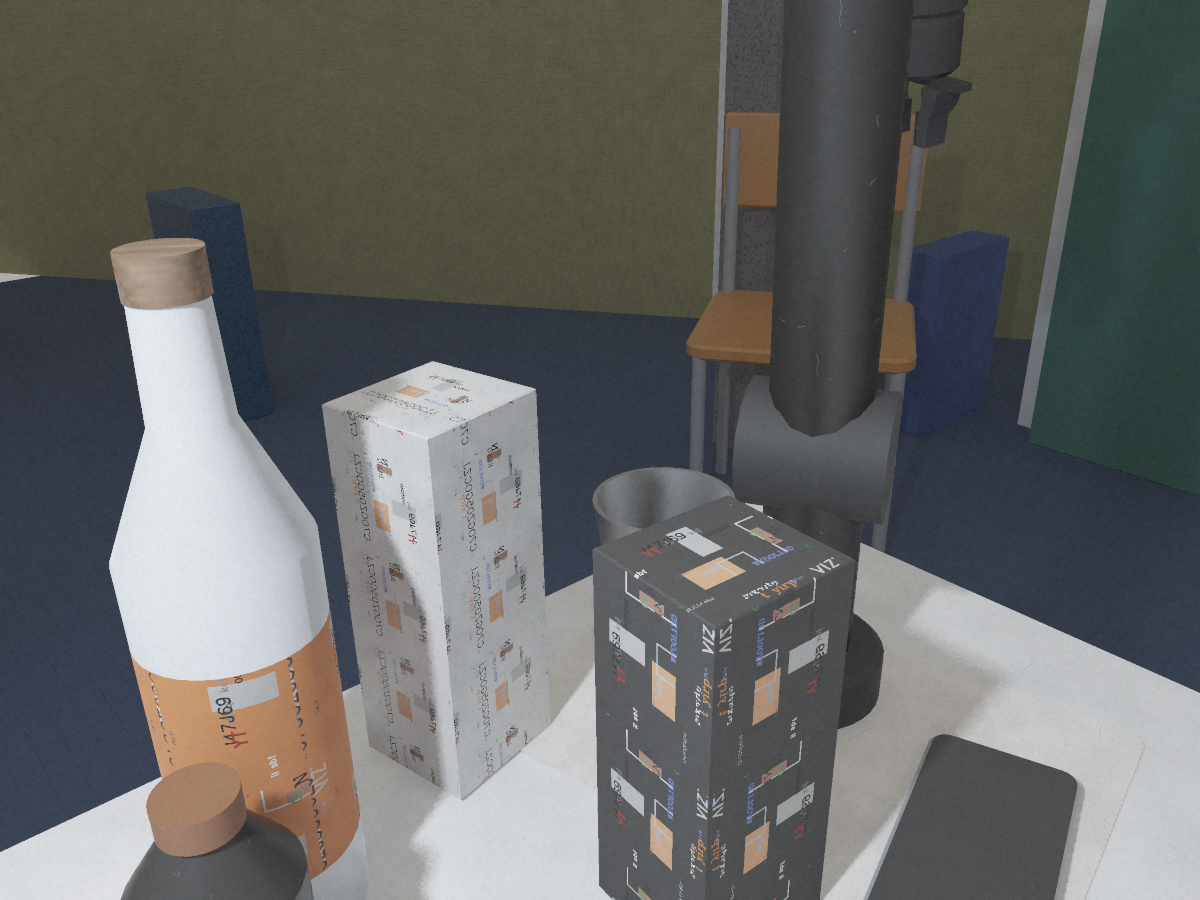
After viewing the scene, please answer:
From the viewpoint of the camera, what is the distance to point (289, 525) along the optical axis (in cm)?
37.9

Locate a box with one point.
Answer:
[717,705]

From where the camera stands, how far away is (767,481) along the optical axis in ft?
1.691

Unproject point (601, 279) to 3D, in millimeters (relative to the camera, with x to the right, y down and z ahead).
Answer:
(5, -625, 3707)

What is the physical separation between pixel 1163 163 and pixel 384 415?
2.282 m

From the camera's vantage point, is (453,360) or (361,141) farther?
(361,141)

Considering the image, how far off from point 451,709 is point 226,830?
0.166 m

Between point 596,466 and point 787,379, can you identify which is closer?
point 787,379

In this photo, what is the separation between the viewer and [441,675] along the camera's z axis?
1.603 ft

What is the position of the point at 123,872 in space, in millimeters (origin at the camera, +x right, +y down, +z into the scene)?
(-226, 201, 481)

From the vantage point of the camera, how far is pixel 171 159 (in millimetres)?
3966

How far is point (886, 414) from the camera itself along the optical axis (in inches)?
19.58

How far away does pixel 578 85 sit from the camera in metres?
3.445

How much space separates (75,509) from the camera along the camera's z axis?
237.7 cm

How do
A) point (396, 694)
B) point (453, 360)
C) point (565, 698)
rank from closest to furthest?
point (396, 694) → point (565, 698) → point (453, 360)

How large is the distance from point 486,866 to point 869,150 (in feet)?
1.216

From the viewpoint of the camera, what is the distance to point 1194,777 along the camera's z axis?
0.528 m

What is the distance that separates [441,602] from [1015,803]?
0.299 m
